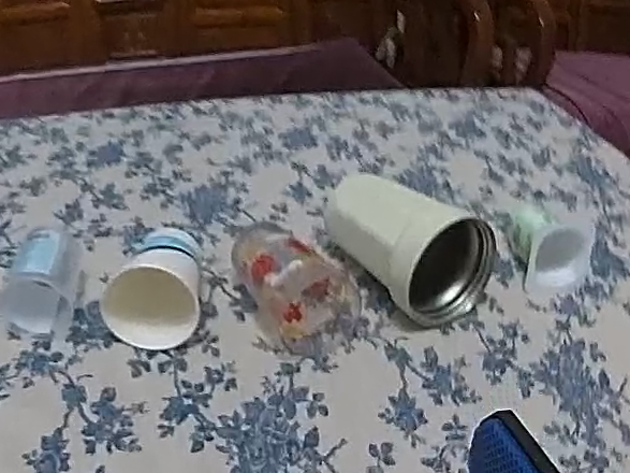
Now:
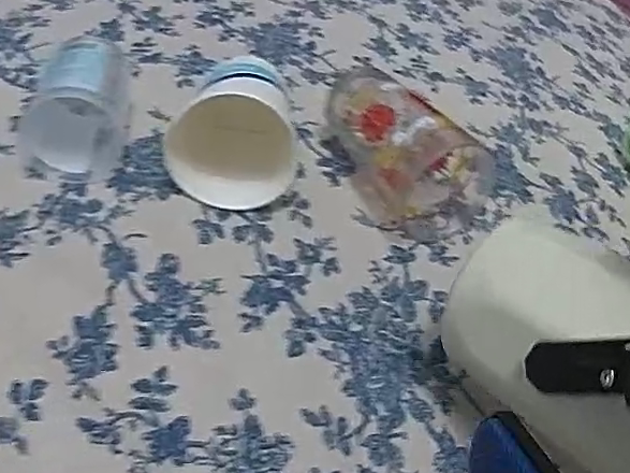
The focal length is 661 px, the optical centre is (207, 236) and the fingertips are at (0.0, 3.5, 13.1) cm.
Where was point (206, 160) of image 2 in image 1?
[135, 316]
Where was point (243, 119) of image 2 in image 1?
[156, 284]
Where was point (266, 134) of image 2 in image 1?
[175, 293]
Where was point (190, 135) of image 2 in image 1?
[120, 299]
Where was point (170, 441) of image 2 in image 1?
out of view
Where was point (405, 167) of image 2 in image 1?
[285, 301]
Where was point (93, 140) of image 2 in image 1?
[56, 307]
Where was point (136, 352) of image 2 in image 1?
[83, 457]
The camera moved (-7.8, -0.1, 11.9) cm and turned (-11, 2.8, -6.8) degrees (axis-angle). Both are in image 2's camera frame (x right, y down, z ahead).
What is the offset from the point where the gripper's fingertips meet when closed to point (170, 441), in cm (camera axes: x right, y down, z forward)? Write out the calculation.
In image 1: out of view, so can't triangulate
Depth by eye ≈ 25.8 cm
Right of the camera ≈ -1.5 cm
Down from the camera ≈ 8.3 cm
Offset = (right, down, depth) − fingertips = (-1.5, 8.3, 25.8) − (0.0, 3.5, 13.1) = (-1.5, 4.8, 12.7) cm
Between the fingers? no
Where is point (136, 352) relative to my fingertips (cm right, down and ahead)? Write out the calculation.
In image 1: (83, 457)
Lens distortion: too large to triangulate
Depth by eye ≈ 29.0 cm
Right of the camera = (x − centre x) × depth ÷ focal length = (136 − 207) × 29.0 ÷ 661 = -3.1 cm
Down from the camera = (y − centre y) × depth ÷ focal length = (352 − 236) × 29.0 ÷ 661 = 5.1 cm
Offset = (right, down, depth) − fingertips = (-3.1, 5.1, 29.0) − (0.0, 3.5, 13.1) = (-3.1, 1.6, 15.9) cm
Between the fingers? no
